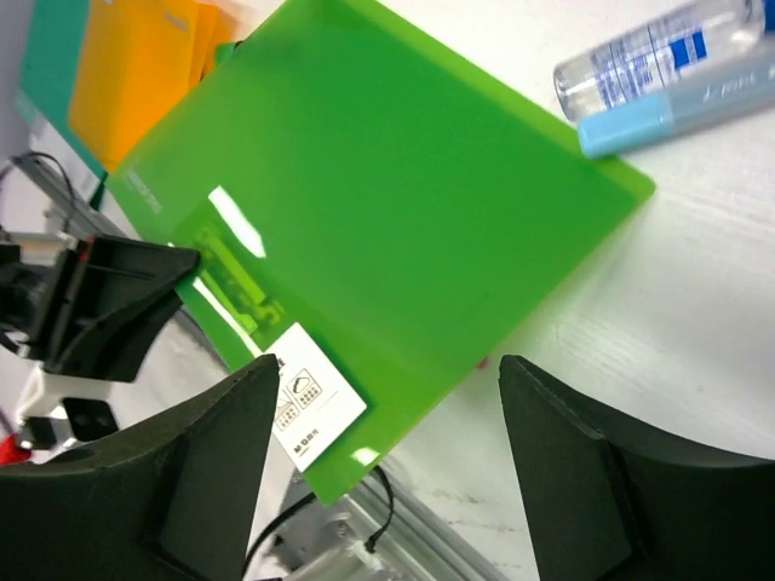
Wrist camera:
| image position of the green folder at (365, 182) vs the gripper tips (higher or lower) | higher |
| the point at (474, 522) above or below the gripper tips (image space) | below |
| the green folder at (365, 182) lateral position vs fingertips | left by 1.4 cm |
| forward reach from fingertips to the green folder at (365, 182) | 16.4 cm |
